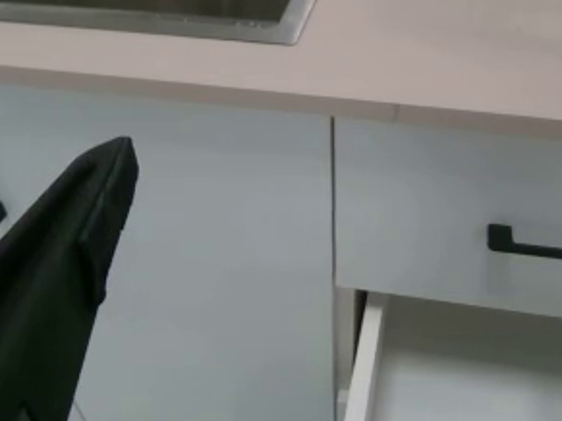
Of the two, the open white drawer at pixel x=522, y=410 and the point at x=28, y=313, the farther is the open white drawer at pixel x=522, y=410.
